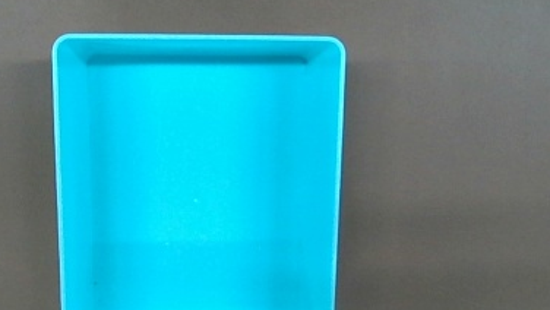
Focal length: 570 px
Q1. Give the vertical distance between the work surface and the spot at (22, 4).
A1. Roughly 0 mm.

